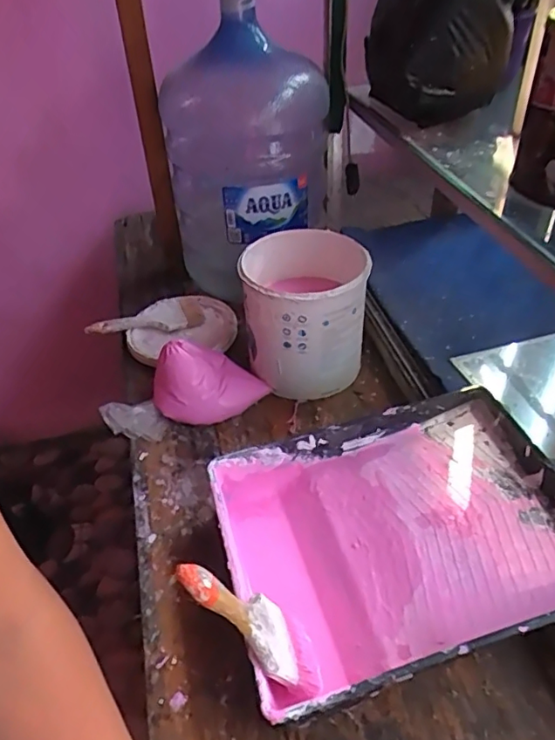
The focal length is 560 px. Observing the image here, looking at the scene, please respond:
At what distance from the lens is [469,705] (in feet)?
1.68

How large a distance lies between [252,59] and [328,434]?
53.9 cm

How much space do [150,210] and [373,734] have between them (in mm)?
1088

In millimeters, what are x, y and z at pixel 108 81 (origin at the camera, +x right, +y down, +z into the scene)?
(-340, -581, 1125)

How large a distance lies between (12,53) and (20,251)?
0.47m

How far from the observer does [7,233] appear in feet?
4.59

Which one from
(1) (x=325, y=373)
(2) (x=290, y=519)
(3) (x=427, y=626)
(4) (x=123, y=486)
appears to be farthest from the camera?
(4) (x=123, y=486)

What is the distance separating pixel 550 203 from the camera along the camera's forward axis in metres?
0.56

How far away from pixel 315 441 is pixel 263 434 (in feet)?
0.43

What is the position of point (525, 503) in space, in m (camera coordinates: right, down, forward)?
(0.263, 0.141, 0.592)

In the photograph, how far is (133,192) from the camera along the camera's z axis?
124.2cm

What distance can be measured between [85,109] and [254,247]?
0.65 m

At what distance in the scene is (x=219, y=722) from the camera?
20.04 inches

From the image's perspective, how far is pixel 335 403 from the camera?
82.7 cm

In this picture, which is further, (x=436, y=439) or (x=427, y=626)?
(x=436, y=439)

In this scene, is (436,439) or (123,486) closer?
(436,439)

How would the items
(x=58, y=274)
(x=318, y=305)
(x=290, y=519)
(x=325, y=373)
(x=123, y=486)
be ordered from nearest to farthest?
(x=290, y=519)
(x=318, y=305)
(x=325, y=373)
(x=58, y=274)
(x=123, y=486)

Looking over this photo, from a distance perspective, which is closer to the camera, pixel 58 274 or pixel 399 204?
pixel 399 204

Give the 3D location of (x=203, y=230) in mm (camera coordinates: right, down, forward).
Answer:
(-124, -235, 942)

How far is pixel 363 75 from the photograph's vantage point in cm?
86.7

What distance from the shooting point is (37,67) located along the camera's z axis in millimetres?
1140

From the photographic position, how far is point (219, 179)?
867mm

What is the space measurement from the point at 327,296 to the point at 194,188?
0.34 metres
